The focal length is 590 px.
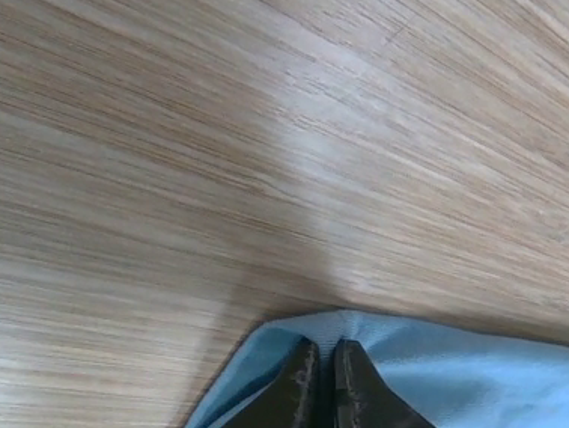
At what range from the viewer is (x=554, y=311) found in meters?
0.180

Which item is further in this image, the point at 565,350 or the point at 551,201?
the point at 565,350

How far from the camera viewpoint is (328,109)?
0.376ft

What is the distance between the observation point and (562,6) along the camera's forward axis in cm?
11.2

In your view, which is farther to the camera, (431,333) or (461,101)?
(431,333)

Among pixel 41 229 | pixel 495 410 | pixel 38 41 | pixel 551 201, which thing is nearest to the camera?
pixel 38 41

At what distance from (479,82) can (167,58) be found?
0.061 metres

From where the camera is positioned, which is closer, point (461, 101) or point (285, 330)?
point (461, 101)

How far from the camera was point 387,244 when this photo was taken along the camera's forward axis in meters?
0.142

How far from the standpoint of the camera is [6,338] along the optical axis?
0.431 feet

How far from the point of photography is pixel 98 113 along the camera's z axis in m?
0.105

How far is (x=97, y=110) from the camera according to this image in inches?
4.12

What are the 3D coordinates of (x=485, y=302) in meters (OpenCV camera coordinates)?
(0.059, 0.026, 0.167)

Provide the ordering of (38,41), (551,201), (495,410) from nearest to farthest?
(38,41) < (551,201) < (495,410)

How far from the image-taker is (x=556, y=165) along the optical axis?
138 mm

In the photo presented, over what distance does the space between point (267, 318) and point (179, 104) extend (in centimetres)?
6.2

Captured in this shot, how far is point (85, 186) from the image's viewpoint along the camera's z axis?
4.44 inches

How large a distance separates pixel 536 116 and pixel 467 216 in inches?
1.13

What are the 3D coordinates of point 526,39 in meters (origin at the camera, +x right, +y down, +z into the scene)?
(0.047, -0.034, 0.115)

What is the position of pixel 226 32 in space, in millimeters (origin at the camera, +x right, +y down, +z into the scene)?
(-9, -29, 101)

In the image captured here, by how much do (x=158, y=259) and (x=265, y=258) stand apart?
0.077 ft

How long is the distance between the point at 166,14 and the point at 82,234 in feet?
0.152

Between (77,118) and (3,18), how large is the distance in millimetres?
18
